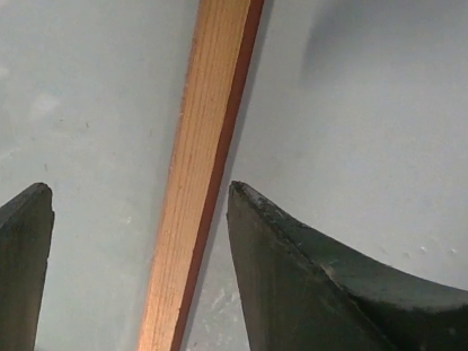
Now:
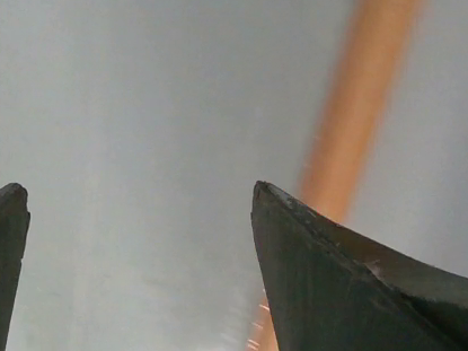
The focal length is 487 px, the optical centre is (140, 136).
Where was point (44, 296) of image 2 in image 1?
[12, 151]
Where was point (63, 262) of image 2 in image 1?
[32, 106]
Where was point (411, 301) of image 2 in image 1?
on the gripper
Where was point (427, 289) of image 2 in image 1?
on the gripper
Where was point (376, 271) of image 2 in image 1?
on the gripper
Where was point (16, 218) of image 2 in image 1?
on the gripper
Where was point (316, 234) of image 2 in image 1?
on the gripper
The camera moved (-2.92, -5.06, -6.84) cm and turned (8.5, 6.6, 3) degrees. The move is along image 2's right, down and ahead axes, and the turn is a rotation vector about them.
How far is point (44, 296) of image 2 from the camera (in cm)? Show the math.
Same point in image 1: (12, 151)
Lens distortion: small
With the camera's turn undone = (12, 151) rotated by (-8.5, -6.6, -3) degrees = (-50, 235)
Shift in x = -50 - 44 = -94 px
Pixels from centre = -50 - 140 = -190 px
Depth = (focal length * move right - pixels from centre * move ahead) / shift = (487 * (-2.92) - (-190) * (-6.84)) / (-94) = (-1422.04 - 1299.6) / (-94) = -2721.64 / (-94) = 29.0 cm
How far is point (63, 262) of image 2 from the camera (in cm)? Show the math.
Same point in image 1: (32, 106)
Lens distortion: small
With the camera's turn undone = (32, 106) rotated by (-8.5, -6.6, -3) degrees = (-29, 186)
Shift in x = -29 - 63 = -92 px
Pixels from centre = -29 - 140 = -169 px
Depth = (focal length * move right - pixels from centre * move ahead) / shift = (487 * (-2.92) - (-169) * (-6.84)) / (-92) = (-1422.04 - 1155.96) / (-92) = -2578 / (-92) = 28.0 cm
